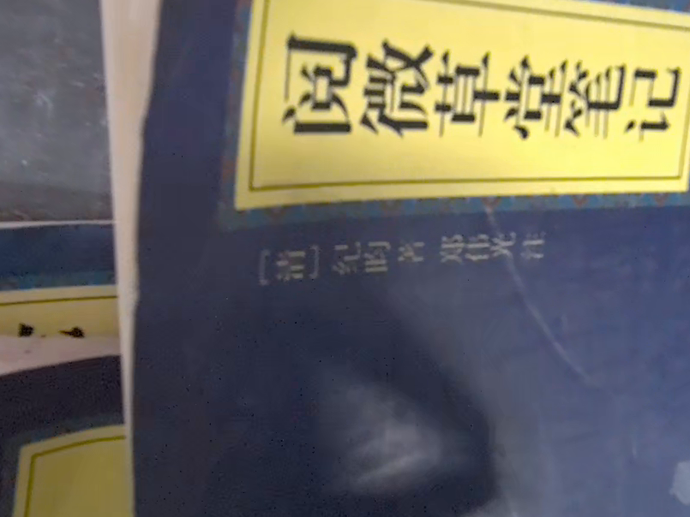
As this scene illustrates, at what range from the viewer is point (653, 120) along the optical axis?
0.365 ft

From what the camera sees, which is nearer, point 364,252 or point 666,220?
point 364,252

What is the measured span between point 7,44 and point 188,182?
6.5 centimetres

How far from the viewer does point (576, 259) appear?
11.0 cm

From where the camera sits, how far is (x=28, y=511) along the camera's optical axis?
0.10 m

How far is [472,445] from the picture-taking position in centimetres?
10.8

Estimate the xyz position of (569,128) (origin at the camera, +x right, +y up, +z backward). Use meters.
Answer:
(0.040, 0.021, -0.105)

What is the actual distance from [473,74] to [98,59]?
0.258 feet

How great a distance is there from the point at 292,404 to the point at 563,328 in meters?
0.05

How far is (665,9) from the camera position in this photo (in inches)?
4.26

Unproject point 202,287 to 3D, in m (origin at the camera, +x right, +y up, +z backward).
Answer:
(-0.022, -0.004, -0.087)

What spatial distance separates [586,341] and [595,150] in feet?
0.11

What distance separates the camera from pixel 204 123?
84 mm

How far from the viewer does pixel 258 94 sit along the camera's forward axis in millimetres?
86

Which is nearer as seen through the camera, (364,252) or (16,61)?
(364,252)

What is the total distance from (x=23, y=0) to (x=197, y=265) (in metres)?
0.07

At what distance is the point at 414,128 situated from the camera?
95 millimetres

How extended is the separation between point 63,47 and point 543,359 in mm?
114

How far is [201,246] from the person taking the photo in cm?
8.6

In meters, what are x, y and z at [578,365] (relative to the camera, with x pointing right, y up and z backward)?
(0.045, -0.020, -0.114)

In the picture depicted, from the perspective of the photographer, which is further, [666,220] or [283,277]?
[666,220]
